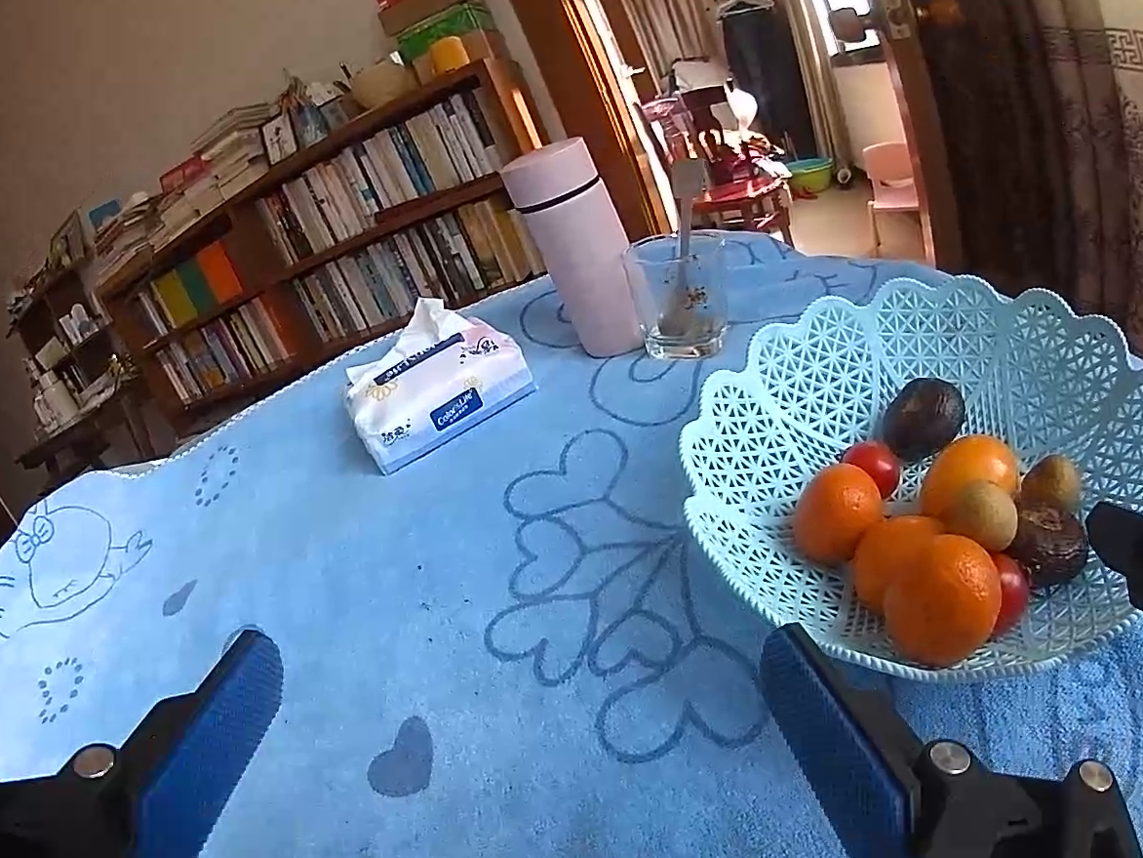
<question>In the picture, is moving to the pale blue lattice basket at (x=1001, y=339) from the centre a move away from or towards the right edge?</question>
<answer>towards</answer>
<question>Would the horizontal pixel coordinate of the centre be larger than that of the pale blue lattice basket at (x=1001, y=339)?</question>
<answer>no</answer>
